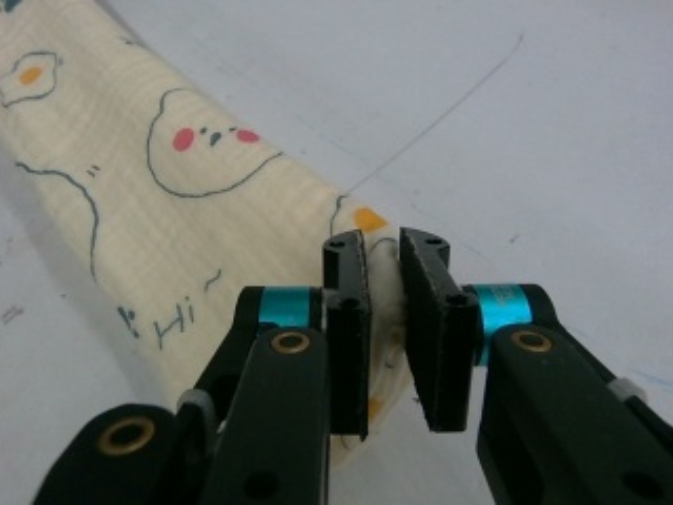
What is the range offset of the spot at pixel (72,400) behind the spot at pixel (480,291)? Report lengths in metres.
0.070 metres
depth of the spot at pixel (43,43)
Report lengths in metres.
0.205 metres
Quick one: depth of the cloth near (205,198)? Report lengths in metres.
0.140 metres
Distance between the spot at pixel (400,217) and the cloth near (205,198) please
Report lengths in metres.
0.068 metres
